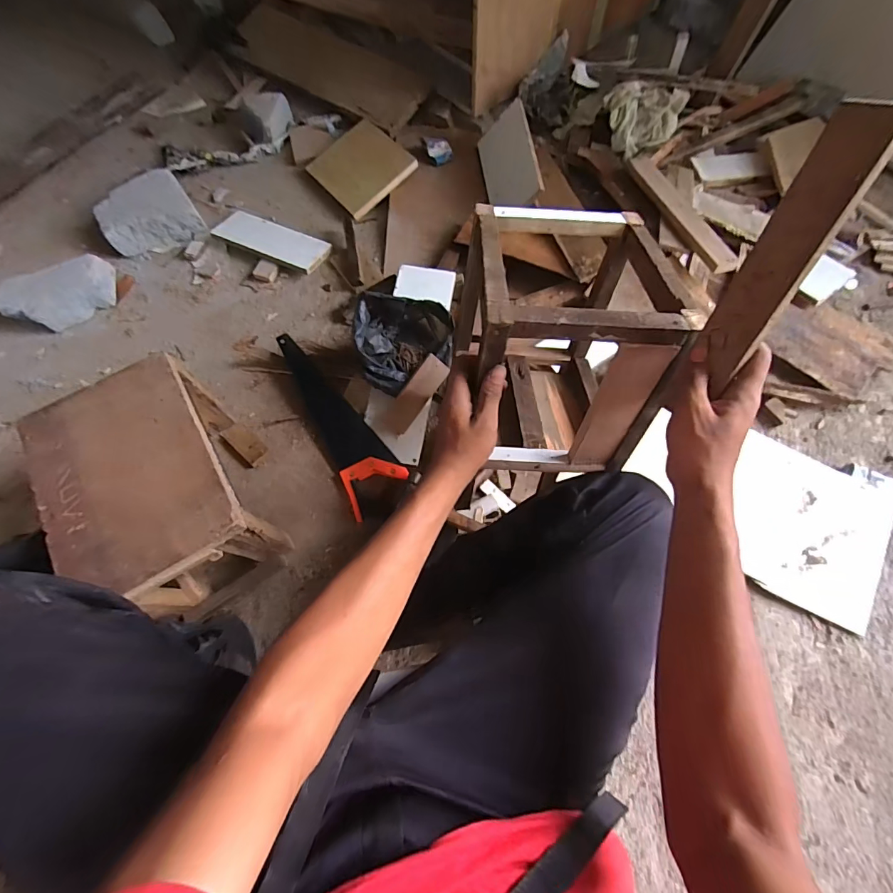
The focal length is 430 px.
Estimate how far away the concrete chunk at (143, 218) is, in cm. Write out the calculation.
Edges: (107, 242), (186, 192)
Real size ~ 22.1 cm
Apparent size = sqrt((186 - 107)**2 + (242 - 192)**2) = 93 px
Depth = focal length * real size / apparent size = 430 * 22.1 / 93 = 102.2 cm
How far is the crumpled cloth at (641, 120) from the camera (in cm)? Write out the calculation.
Edges: (603, 99), (689, 99)
Real size ~ 20.0 cm
Apparent size = 689 - 603 = 86 px
Depth = focal length * real size / apparent size = 430 * 20.0 / 86 = 100.0 cm
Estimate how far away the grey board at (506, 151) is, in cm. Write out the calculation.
Edges: (507, 106), (530, 205)
Real size ~ 23.5 cm
Apparent size = sqrt((530 - 507)**2 + (205 - 106)**2) = 102 px
Depth = focal length * real size / apparent size = 430 * 23.5 / 102 = 99.1 cm
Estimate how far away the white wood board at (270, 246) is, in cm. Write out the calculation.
Edges: (220, 222), (324, 261)
Real size ~ 25.7 cm
Apparent size = sqrt((324 - 220)**2 + (261 - 222)**2) = 111 px
Depth = focal length * real size / apparent size = 430 * 25.7 / 111 = 99.6 cm
